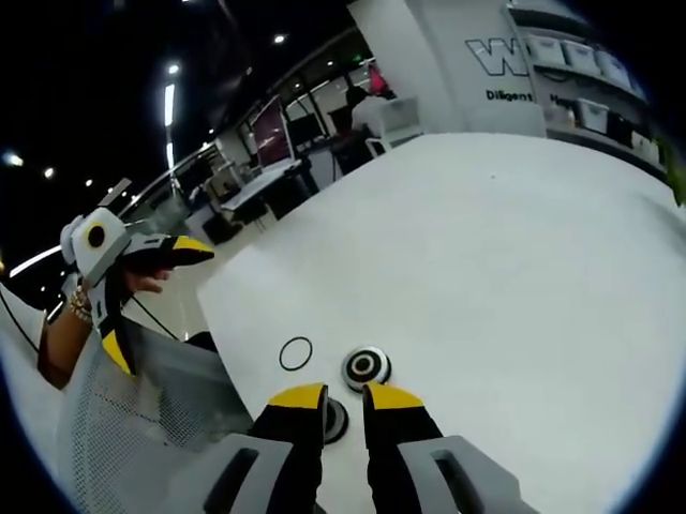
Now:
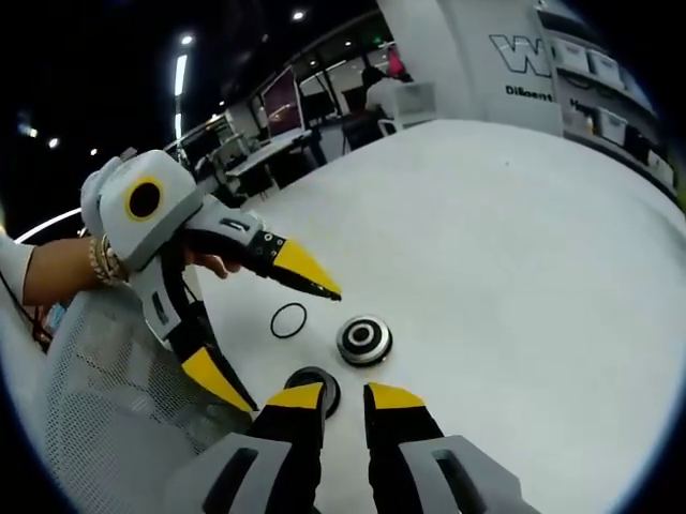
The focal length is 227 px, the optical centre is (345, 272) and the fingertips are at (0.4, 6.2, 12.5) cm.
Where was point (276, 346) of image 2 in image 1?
[285, 378]
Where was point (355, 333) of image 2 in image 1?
[357, 364]
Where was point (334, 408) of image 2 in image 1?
[341, 430]
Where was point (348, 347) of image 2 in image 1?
[352, 376]
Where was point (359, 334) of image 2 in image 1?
[361, 364]
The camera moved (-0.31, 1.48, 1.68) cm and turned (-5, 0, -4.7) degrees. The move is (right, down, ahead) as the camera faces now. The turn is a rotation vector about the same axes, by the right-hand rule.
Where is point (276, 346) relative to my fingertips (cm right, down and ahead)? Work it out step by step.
Match in image 1: (285, 378)
Lens distortion: small
With the camera's turn undone = (285, 378) rotated by (5, 0, 4.7) degrees = (280, 350)
Shift in x = 280 - 276 = 4 px, too small to triangulate
Depth by eye ≈ 21.0 cm
Right of the camera ≈ -7.0 cm
Down from the camera ≈ 7.4 cm
Offset = (right, down, depth) - fingertips = (-7.0, 7.4, 21.0) - (0.4, 6.2, 12.5) = (-7.4, 1.2, 8.5) cm
Is that point where the fingertips would close? no
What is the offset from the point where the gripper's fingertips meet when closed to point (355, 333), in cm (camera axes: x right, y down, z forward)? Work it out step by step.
Match in image 1: (357, 364)
Lens distortion: small
With the camera's turn undone = (357, 364) rotated by (5, 0, 4.7) degrees = (350, 342)
Shift in y = 342 - 333 = 9 px, too small to triangulate
Depth by eye ≈ 17.1 cm
Right of the camera = (x - centre x) · depth / focal length = (355 - 345) · 17.1 / 227 = 0.8 cm
Down from the camera = (y - centre y) · depth / focal length = (333 - 272) · 17.1 / 227 = 4.6 cm
Offset = (right, down, depth) - fingertips = (0.8, 4.6, 17.1) - (0.4, 6.2, 12.5) = (0.4, -1.6, 4.6) cm
Is that point where the fingertips would close? no
